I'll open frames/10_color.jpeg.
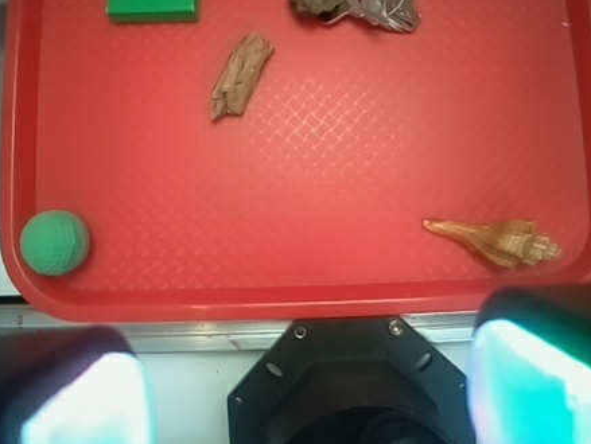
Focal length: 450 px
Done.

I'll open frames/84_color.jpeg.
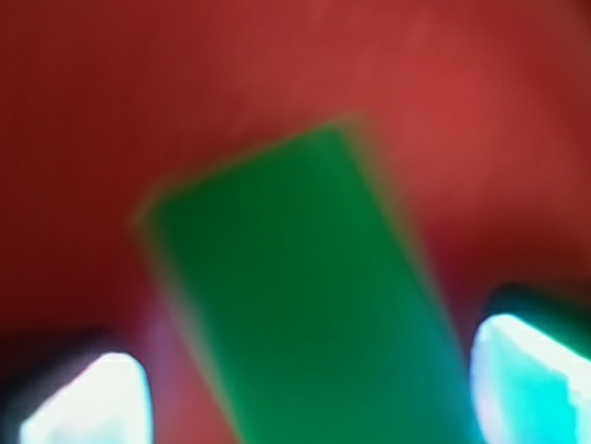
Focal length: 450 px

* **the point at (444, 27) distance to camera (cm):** 9.0
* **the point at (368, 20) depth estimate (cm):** 9.0
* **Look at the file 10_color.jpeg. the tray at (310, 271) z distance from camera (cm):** 30.7
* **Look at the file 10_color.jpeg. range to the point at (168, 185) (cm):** 31.0
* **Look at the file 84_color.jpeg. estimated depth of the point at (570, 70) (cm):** 9.0
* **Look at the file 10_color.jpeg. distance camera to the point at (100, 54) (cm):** 31.4
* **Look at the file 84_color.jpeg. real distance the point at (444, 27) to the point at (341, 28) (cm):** 2.2
